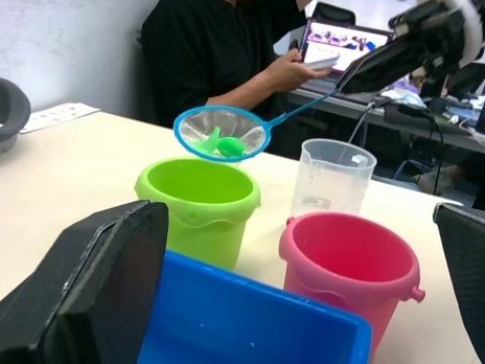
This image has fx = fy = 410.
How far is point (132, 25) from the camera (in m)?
1.03
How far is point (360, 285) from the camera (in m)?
0.30
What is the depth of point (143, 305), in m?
0.08
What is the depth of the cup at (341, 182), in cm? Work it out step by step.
Physical span ~ 9.4 cm
Opposite edges: (298, 175), (367, 187)
Apparent span = sqrt((367 - 298)**2 + (187 - 175)**2) = 70 px
Distance from the camera = focal length * physical span / apparent span = 410 * 9.4 / 70 = 55.1 cm
